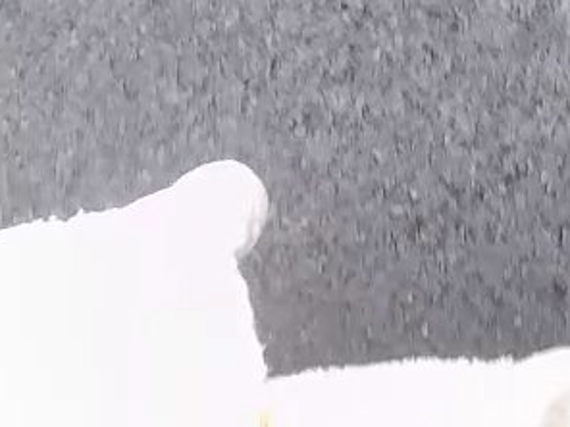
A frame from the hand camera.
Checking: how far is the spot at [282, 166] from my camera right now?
10.2 in
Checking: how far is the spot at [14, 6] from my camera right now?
12.5 in
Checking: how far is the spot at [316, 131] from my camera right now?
10.0 in
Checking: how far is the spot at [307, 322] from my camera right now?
9.9 in
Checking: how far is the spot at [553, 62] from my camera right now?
8.7 in
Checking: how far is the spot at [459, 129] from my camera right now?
9.2 in
